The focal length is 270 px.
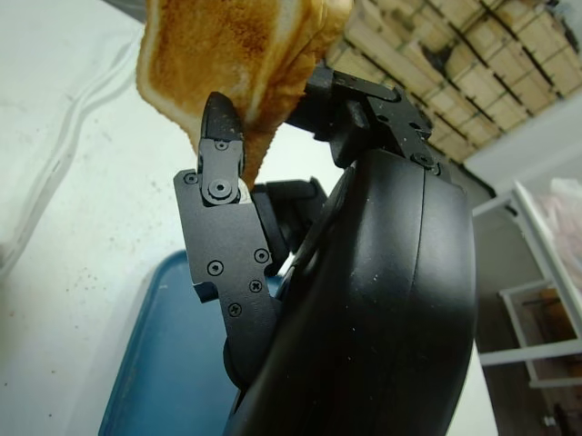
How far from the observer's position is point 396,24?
2.288 m

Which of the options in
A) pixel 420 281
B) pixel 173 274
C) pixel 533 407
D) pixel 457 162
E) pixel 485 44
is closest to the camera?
pixel 420 281

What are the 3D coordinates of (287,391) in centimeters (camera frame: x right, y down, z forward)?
(0.1, 3.6, 5.5)

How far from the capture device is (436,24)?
215.1 centimetres

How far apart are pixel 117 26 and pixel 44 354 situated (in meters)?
0.380

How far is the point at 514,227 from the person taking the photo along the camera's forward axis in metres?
3.336

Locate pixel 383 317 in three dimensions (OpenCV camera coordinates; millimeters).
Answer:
(21, 21, 56)

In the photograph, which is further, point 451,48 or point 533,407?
point 451,48

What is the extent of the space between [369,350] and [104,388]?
0.203m

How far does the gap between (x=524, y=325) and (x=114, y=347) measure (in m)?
2.914

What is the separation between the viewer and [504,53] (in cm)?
204.7

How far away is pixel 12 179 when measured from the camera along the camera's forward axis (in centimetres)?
20.6

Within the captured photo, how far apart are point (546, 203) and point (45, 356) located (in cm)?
182.4

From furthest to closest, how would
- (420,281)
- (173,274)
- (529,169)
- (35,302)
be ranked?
(529,169) > (173,274) > (35,302) > (420,281)

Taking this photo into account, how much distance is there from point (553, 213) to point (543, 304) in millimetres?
1630

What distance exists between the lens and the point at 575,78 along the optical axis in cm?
187.1

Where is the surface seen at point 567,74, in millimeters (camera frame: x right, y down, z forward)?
(2083, -1005, 1887)

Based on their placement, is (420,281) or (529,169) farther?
(529,169)

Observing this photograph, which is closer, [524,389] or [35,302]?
[35,302]

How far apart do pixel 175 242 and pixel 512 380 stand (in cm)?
250.2

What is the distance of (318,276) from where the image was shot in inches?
2.45

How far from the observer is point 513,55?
79.60 inches

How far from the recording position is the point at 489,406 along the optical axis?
37.8 centimetres
